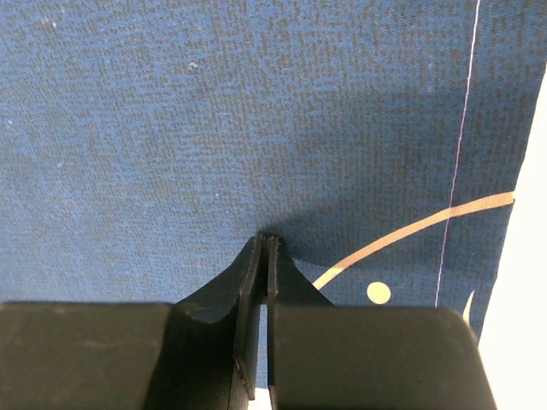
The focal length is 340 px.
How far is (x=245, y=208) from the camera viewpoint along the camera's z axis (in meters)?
0.139

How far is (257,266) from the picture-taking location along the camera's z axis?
0.351 feet

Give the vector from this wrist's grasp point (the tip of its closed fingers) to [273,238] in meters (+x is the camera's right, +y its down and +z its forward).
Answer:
(0.003, -0.004, -0.010)

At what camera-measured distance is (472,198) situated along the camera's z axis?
115 mm

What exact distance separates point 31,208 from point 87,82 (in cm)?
8.3

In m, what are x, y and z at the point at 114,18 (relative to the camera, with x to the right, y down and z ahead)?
(-0.058, -0.064, 0.116)

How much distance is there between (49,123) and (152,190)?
2.05 inches

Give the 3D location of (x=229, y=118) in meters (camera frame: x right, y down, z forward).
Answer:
(-0.019, -0.031, 0.123)

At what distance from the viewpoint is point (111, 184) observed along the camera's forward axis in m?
0.150

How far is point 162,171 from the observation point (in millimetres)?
141

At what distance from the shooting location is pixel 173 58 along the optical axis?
118 mm

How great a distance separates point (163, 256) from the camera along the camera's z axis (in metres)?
0.163

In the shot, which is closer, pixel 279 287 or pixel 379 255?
pixel 279 287

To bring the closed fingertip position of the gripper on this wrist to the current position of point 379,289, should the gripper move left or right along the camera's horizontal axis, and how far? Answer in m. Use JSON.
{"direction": "right", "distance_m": 0.047}

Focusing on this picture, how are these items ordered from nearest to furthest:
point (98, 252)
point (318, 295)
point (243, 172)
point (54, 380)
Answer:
point (54, 380), point (318, 295), point (243, 172), point (98, 252)

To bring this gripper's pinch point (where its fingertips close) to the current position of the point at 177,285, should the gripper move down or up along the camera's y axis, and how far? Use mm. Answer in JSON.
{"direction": "down", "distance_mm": 23}

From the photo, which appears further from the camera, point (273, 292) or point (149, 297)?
point (149, 297)

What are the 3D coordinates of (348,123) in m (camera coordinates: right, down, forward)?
(0.023, -0.027, 0.114)

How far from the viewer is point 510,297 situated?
0.130 metres

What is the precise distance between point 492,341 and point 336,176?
0.099 m

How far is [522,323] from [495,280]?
0.082ft

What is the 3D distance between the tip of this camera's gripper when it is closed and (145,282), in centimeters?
7.4

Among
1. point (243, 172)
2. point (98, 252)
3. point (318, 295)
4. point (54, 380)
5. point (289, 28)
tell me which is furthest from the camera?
point (98, 252)

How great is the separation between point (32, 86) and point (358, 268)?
15.3 cm

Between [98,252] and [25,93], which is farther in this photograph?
[98,252]

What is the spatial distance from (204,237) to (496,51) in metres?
0.126

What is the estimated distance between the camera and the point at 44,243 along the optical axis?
7.08 inches
